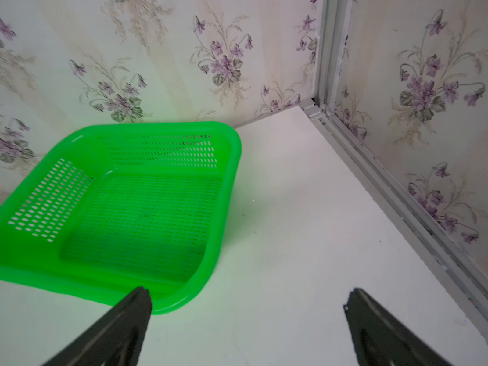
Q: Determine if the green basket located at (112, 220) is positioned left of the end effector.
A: Yes
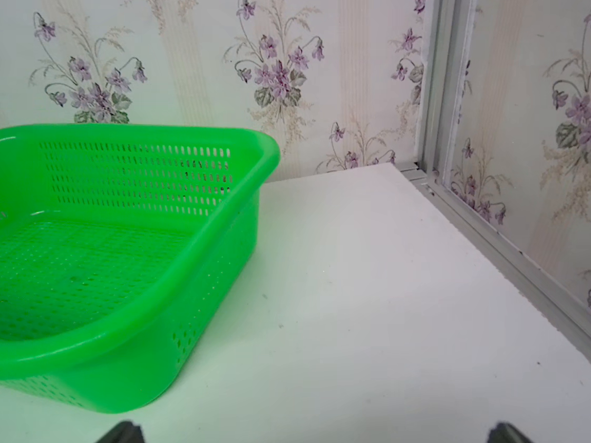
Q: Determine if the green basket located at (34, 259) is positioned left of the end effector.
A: Yes
